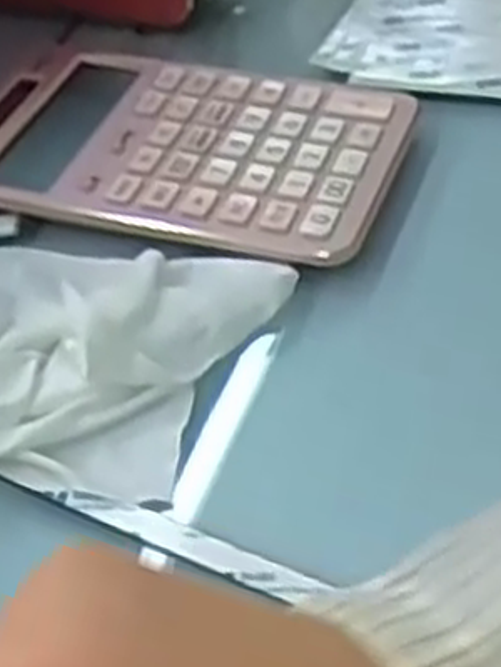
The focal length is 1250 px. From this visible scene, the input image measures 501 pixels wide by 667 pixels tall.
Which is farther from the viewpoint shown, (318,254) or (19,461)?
(318,254)

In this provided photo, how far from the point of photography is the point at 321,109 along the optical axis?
497 millimetres

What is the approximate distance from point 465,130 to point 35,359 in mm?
216

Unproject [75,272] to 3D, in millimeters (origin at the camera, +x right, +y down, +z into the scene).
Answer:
(-64, -22, 453)

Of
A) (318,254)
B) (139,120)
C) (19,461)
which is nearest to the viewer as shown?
(19,461)

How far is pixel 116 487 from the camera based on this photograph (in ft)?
1.224

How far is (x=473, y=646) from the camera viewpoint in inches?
6.72

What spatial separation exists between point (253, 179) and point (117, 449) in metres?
0.131

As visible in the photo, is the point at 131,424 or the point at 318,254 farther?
the point at 318,254

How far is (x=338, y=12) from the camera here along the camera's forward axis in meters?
0.566

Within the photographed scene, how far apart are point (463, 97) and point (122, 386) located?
207 millimetres

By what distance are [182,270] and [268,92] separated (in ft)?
0.336

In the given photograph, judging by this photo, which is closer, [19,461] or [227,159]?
[19,461]

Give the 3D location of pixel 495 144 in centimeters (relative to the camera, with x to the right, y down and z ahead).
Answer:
(10.1, -7.8, 51.7)

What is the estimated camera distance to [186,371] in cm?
40.0

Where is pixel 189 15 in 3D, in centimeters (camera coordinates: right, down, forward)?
(-2.8, -14.7, 57.5)

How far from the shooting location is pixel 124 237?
45.9cm

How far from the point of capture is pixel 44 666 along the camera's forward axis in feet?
0.528

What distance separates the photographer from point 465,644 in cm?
17.1

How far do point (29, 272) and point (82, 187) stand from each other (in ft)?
0.138

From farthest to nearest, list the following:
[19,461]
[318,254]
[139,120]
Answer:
[139,120] → [318,254] → [19,461]

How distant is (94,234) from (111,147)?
0.147 feet

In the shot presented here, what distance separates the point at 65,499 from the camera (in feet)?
1.222
